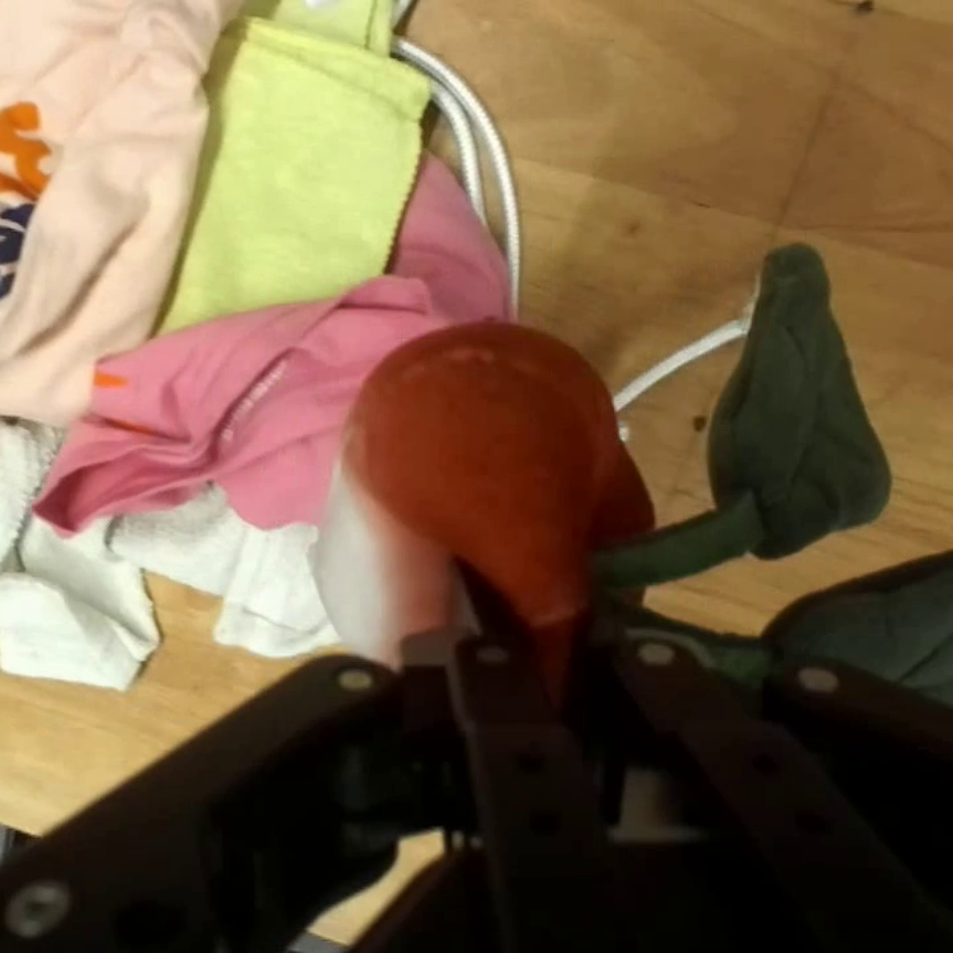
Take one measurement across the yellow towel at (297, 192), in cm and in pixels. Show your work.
Physical span ≈ 7.2 cm
Opposite edges: (198, 174), (401, 212)
Apparent span = √((401 − 198)² + (212 − 174)²) = 207 px
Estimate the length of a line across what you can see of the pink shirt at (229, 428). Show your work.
Physical span ≈ 18.9 cm
Opposite edges: (64, 531), (502, 260)
Apparent span = √((502 − 64)² + (531 − 260)²) = 515 px
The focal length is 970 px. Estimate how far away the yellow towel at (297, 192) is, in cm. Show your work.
Depth = focal length × physical span / apparent span = 970 × 7.2 / 207 = 33.7 cm
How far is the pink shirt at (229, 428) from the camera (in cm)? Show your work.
Depth = focal length × physical span / apparent span = 970 × 18.9 / 515 = 35.6 cm
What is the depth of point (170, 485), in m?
0.350
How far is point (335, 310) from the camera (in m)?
0.323
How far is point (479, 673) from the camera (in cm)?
12.3
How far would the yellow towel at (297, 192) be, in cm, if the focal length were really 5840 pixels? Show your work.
Depth = focal length × physical span / apparent span = 5840 × 7.2 / 207 = 203.1 cm
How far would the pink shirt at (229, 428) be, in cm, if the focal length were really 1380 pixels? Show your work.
Depth = focal length × physical span / apparent span = 1380 × 18.9 / 515 = 50.6 cm
